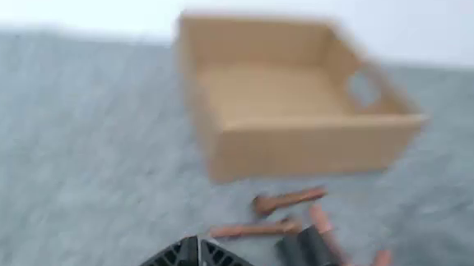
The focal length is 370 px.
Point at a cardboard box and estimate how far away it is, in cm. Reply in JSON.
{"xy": [285, 102], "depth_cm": 42.4}
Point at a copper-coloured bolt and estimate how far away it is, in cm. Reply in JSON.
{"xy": [264, 204], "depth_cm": 30.0}
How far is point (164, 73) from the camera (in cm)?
42.5
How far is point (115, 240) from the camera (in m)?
0.274
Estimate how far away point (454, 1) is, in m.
0.488
